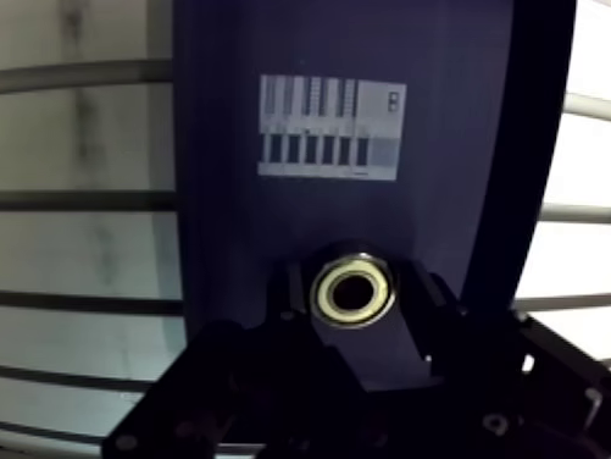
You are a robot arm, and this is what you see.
> How long is the barred label @ (332,126), as best you can tell?
approximately 5.0 centimetres
> From this vantage point, how far off is the bearing @ (351,292)?
approximately 18.2 centimetres
